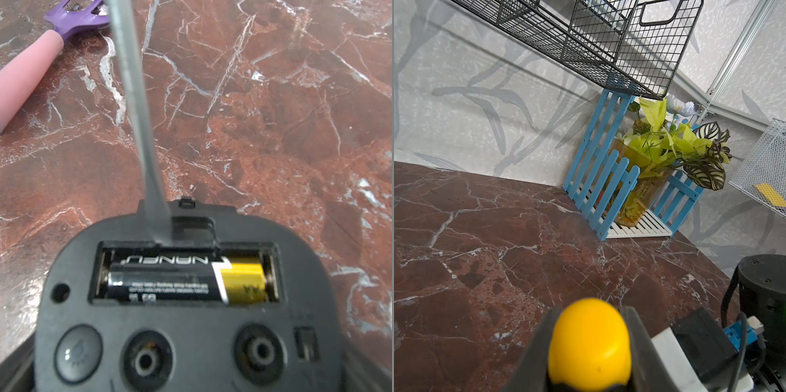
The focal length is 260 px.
For the fingertips to be even with the pink handle at 15,75, the arm must advance 14.2 cm.
To be in line with the pink handle at 15,75, the fingertips should slide 12.9 cm to the left.
Aligning the fingers with the pink handle at 15,75, as seen in the wrist camera, takes a vertical move of 6.5 cm up.
